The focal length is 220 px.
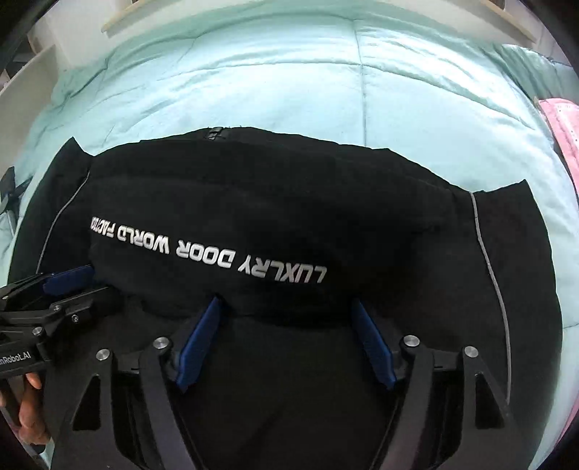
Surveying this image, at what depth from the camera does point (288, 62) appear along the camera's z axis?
0.944 feet

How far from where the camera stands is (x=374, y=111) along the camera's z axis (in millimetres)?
229

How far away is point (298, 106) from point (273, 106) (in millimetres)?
32

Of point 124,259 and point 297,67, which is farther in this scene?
point 297,67

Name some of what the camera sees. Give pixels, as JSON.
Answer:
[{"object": "jacket", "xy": [326, 217]}]

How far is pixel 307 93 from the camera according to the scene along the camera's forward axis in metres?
0.248

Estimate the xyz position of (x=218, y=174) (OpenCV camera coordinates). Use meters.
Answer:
(-0.039, -0.037, 0.115)

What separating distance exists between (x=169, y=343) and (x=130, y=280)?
6.8 cm

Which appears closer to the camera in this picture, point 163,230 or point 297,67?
point 163,230

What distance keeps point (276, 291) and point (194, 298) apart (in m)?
0.046

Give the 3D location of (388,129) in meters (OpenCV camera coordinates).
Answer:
(0.115, -0.130, 0.216)

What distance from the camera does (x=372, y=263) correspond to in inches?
4.32

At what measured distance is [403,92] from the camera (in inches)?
9.54

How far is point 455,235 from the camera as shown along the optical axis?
4.75 inches

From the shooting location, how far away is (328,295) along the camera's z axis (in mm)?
109

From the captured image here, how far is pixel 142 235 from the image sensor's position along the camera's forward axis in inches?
4.27

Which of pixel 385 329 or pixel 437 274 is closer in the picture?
pixel 385 329

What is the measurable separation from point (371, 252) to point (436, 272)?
4.9 cm
